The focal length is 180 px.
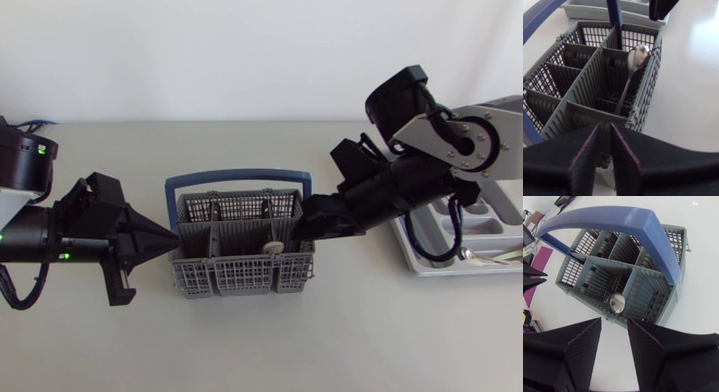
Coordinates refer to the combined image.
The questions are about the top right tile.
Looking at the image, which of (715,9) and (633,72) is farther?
(715,9)

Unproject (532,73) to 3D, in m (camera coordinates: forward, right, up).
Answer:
(0.221, -0.122, 0.032)

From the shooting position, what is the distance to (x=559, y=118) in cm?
17.8

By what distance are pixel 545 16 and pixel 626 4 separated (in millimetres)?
471

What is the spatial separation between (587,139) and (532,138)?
3.08 inches

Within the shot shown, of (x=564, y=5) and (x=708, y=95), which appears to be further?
(x=564, y=5)

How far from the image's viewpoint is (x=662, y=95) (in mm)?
324

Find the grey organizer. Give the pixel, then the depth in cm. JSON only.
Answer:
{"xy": [595, 1], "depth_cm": 53.5}

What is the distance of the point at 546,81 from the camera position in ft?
0.803

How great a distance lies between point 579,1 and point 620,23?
392mm

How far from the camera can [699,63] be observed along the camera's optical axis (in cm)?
37.4

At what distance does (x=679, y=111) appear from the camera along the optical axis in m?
0.300

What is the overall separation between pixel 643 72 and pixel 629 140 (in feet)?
0.572

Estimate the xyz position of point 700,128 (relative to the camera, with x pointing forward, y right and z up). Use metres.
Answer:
(0.277, 0.135, -0.053)

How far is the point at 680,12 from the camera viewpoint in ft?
1.778

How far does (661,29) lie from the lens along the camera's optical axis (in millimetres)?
470

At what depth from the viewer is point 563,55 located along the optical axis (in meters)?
0.265

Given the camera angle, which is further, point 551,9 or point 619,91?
point 619,91
